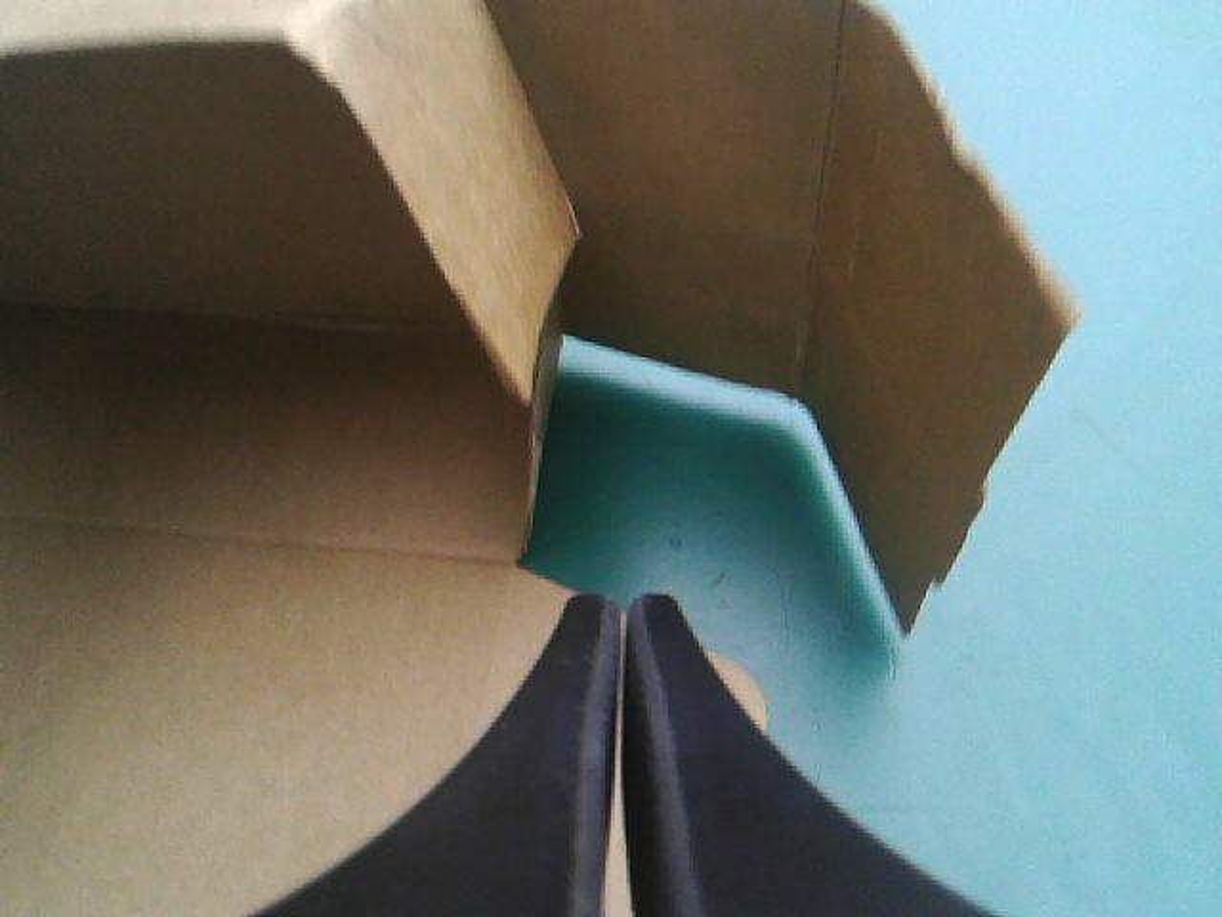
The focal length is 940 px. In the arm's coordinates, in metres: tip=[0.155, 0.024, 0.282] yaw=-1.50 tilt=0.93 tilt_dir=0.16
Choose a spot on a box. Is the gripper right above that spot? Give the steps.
Box: pixel (251, 497)
Spot straight below the gripper: (681, 874)
Error right in the picture ≈ -0.169 m
Error up in the picture ≈ 0.135 m
Picture right, in the arm's axes = (cos(yaw), sin(yaw)) = (cos(-1.50), sin(-1.50)) = (0.071, -0.997)
Picture up, in the arm's axes = (-sin(yaw), cos(yaw)) = (0.997, 0.071)
Move = error right × picture right + error up × picture up = -0.169 × (0.071, -0.997) + 0.135 × (0.997, 0.071) = (0.123, 0.178) m
New position = tip + move = (0.155, 0.024) + (0.123, 0.178) = (0.278, 0.202) m
Length of the move = √(0.123² + 0.178²) = 0.216 m
Lined up (within 0.02 m)? 0.216 ≥ 0.02, so no
